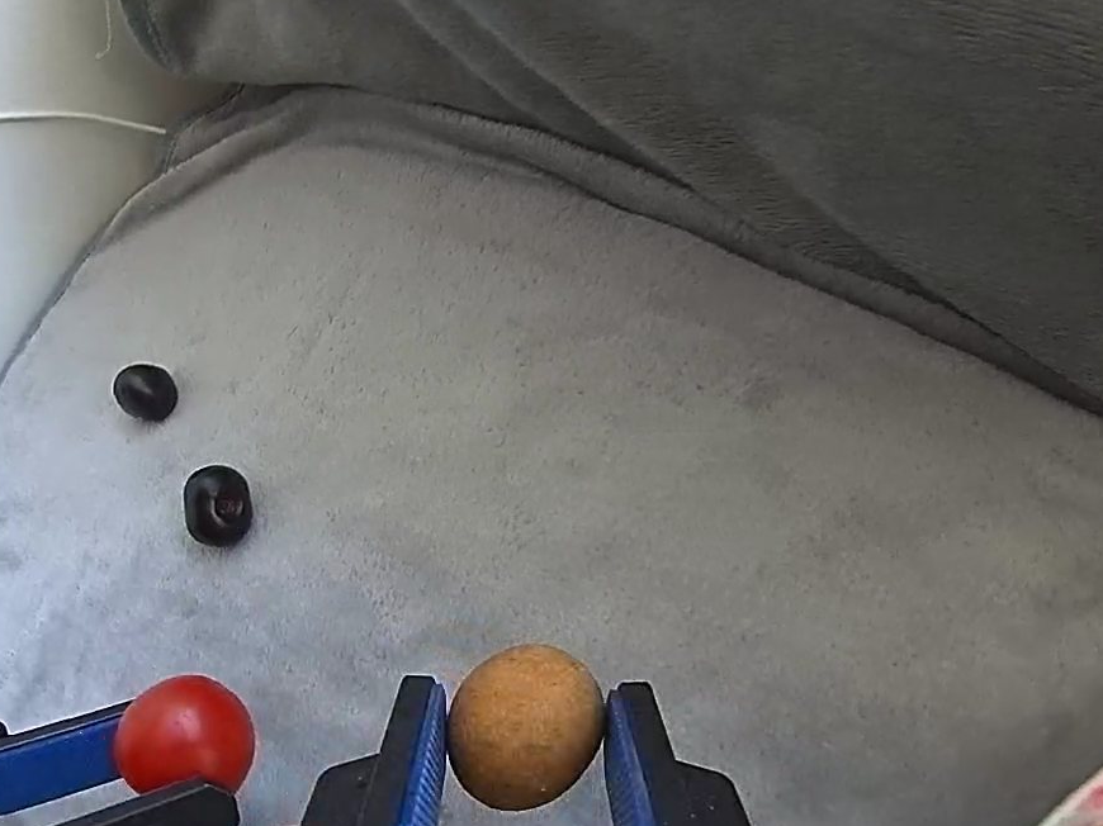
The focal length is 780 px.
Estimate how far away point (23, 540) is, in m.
0.264
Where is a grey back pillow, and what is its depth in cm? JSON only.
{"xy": [891, 23], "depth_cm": 10.5}
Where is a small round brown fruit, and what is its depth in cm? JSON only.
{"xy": [524, 726], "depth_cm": 11.2}
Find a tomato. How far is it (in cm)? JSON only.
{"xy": [184, 736], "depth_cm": 15.2}
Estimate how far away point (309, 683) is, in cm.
20.3
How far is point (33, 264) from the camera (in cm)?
30.9
